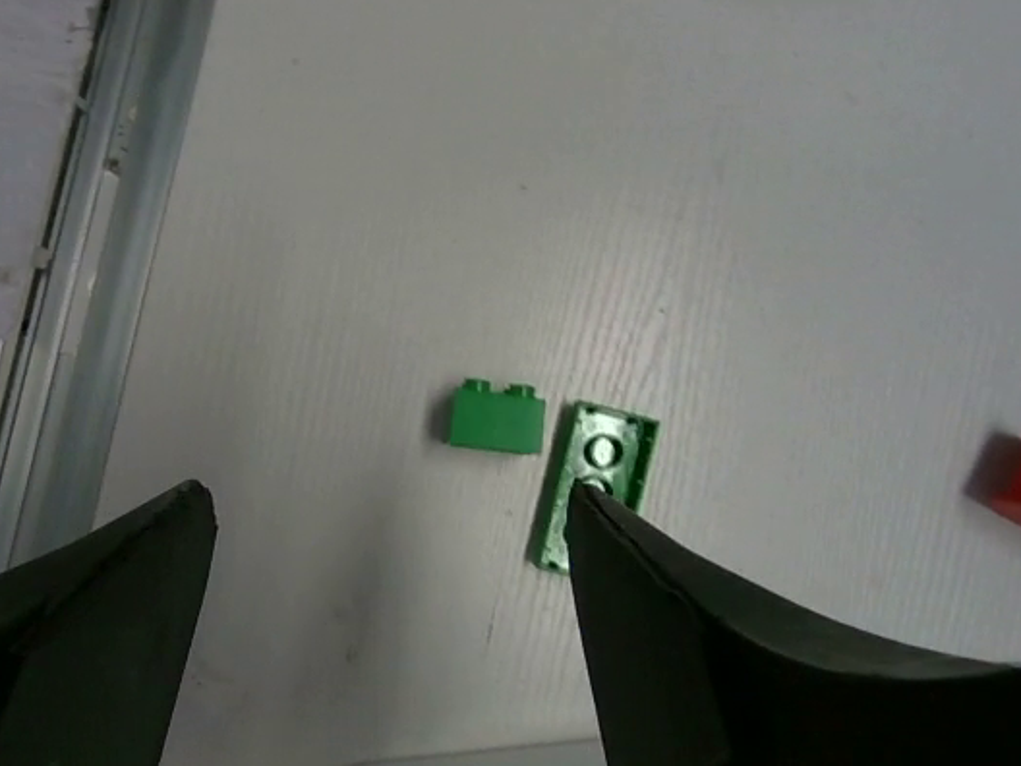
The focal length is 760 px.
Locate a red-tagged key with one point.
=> I don't see the red-tagged key anywhere in the frame.
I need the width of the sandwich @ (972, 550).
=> This image doesn't seem to have a sandwich in it.
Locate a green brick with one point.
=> (495, 418)
